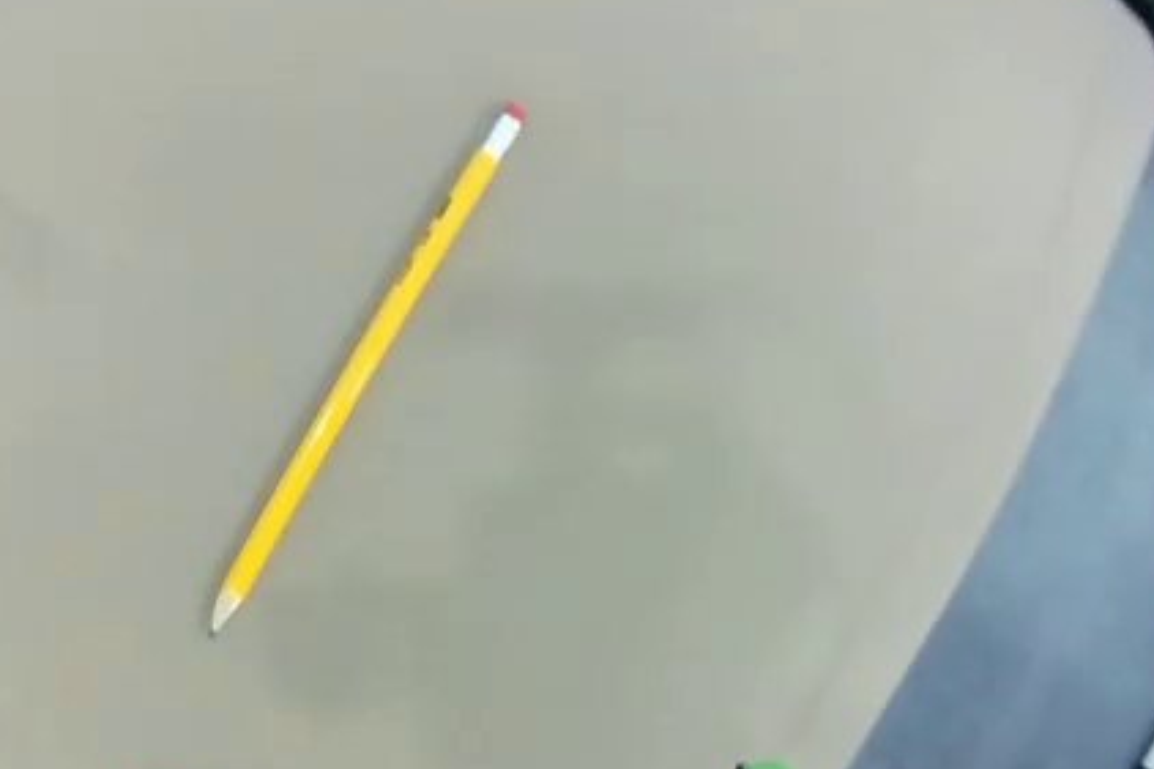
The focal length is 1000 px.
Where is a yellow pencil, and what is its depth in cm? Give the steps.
Position in the image: (482, 168)
Edges: (211, 625), (515, 105)
Apparent size = sqrt((515 - 211)^2 + (625 - 105)^2) = 602 px
Actual size ≈ 18.2 cm
Depth = focal length * actual size / apparent size = 1000 * 18.2 / 602 = 30.2 cm
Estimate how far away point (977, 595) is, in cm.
141.8
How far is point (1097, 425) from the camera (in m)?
1.392
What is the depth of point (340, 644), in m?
0.311
